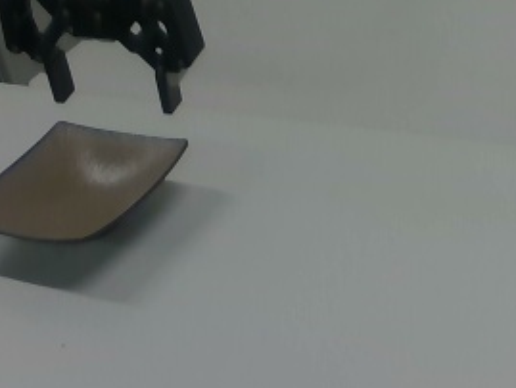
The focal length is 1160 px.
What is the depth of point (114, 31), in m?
0.829
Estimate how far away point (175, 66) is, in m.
0.844
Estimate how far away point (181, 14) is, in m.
0.824
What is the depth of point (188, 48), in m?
0.836
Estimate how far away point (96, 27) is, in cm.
83.9
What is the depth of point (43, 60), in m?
0.875
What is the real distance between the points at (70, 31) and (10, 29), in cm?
5.0
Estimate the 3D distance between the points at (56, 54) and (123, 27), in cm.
8.6
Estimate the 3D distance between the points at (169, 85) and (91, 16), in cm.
7.7
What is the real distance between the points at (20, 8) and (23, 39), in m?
0.029
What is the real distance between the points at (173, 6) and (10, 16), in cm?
13.4
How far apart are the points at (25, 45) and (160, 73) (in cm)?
11.1
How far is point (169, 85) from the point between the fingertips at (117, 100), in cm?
5.7
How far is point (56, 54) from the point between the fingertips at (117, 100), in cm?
5.8
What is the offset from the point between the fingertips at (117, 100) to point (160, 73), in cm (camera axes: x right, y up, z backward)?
3.8, 1.6, 4.5
